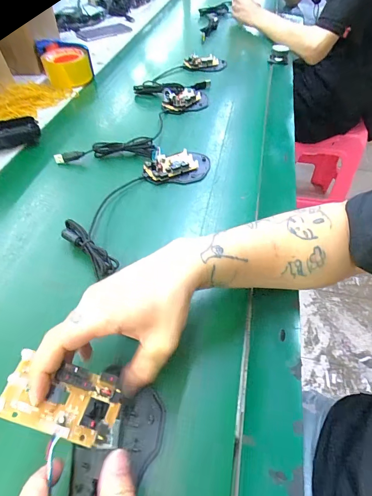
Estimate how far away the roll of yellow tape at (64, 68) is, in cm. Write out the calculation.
Edge pixels: (43, 68), (91, 68)
Physical size ≈ 11.5 cm
Apparent size = 91 - 43 = 48 px
Focal length ≈ 310 px
Depth = focal length × physical size / apparent size = 310 × 11.5 / 48 = 74.3 cm
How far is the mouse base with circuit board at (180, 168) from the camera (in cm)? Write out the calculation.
Edge pixels: (142, 166), (210, 168)
Physical size ≈ 10.7 cm
Apparent size = √((210 - 142)² + (168 - 166)²) = 68 px
Depth = focal length × physical size / apparent size = 310 × 10.7 / 68 = 48.8 cm
